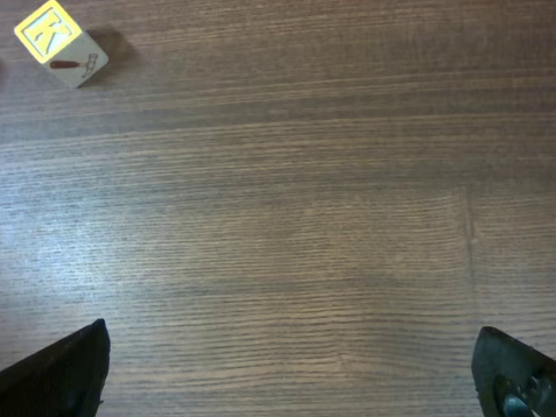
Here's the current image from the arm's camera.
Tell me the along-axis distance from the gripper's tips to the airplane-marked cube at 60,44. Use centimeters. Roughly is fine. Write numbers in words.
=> Fifteen centimetres
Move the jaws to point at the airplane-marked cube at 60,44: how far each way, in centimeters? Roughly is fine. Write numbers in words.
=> Left by thirteen centimetres / up by seven centimetres
